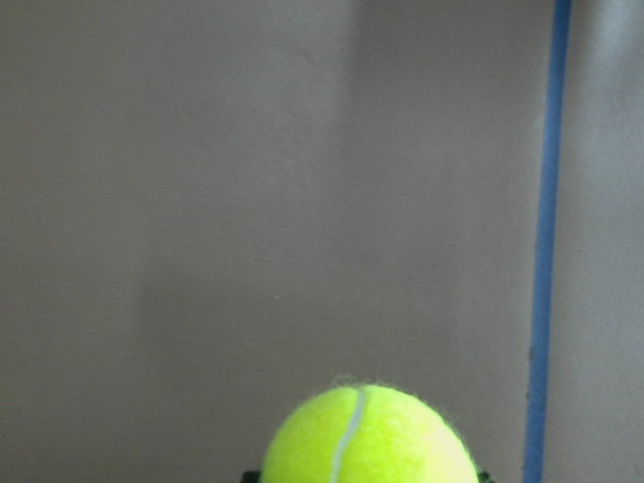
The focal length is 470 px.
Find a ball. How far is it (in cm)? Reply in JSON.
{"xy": [354, 433], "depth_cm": 13.2}
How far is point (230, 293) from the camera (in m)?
0.218
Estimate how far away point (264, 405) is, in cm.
21.2
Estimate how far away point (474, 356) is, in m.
0.232
